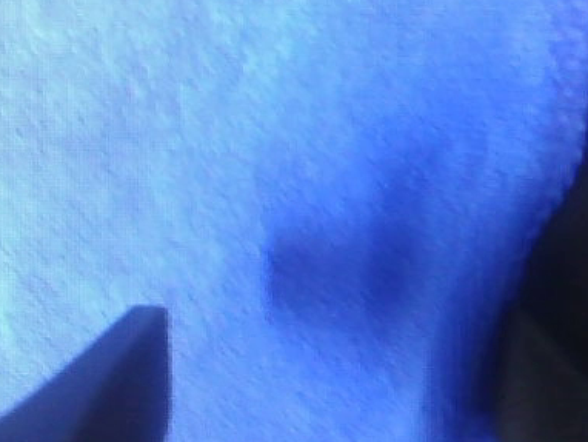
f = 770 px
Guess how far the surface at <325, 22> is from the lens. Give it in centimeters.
I'd estimate 11.0 centimeters.
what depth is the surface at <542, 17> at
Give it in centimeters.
Roughly 9.4 centimeters from the viewpoint.
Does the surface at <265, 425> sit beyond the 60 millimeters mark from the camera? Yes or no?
Yes
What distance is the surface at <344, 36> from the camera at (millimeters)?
109 millimeters.
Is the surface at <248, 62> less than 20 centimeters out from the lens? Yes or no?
Yes
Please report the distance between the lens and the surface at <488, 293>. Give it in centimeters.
About 10.9 centimeters.
